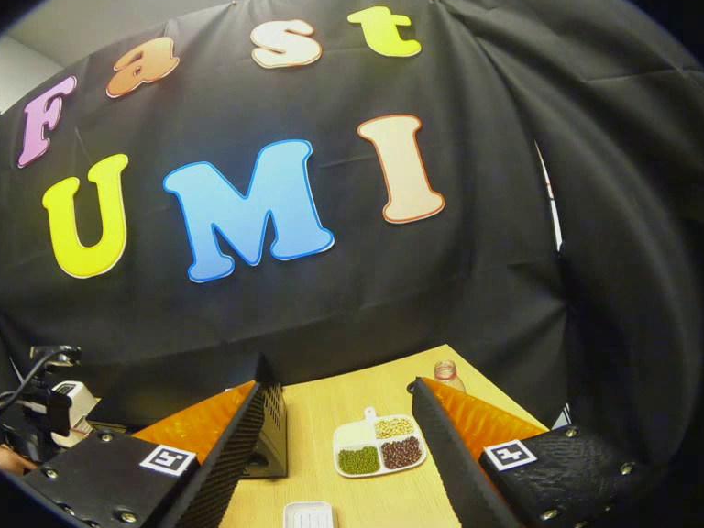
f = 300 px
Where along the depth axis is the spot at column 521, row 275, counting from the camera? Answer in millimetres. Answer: approximately 685 mm
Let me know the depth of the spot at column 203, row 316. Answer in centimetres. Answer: approximately 59.4 cm
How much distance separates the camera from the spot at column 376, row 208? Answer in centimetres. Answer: approximately 64.7 cm
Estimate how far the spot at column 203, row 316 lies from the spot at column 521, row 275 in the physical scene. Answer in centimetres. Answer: approximately 79.3 cm
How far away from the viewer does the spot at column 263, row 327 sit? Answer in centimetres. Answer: approximately 62.7 cm
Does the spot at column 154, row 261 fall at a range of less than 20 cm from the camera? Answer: no
